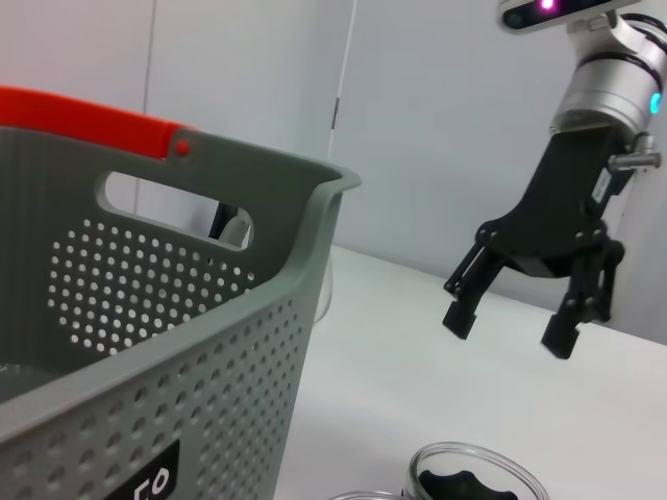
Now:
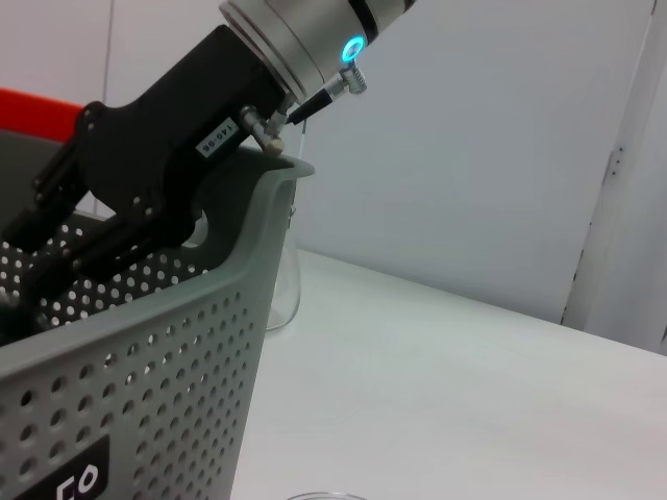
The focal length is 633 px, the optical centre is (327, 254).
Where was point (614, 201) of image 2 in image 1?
[645, 196]
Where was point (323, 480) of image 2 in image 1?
[361, 475]
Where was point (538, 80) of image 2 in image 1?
[569, 74]
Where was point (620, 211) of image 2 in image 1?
[651, 206]
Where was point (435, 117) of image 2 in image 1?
[464, 110]
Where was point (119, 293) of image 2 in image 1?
[165, 292]
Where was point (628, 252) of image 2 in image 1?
[659, 247]
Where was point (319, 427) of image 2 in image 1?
[355, 422]
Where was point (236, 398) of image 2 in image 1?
[284, 398]
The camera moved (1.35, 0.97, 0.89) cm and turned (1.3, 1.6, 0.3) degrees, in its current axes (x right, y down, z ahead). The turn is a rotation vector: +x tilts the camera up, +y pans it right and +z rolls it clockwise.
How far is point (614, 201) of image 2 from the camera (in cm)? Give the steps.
Same point in image 1: (645, 196)
Lens distortion: small
Without the rotation = (645, 196) rotated by (-1.3, -1.6, -0.3) degrees = (622, 210)
Disparity in y = 210 - 201 = 9 px, too small to triangulate
Depth by eye ≈ 80.5 cm
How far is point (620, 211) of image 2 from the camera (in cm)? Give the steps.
Same point in image 1: (651, 206)
Lens distortion: small
Without the rotation = (651, 206) rotated by (-1.3, -1.6, -0.3) degrees = (628, 219)
Disparity in x = 628 - 620 = 8 px, too small to triangulate
Depth by eye ≈ 80.6 cm
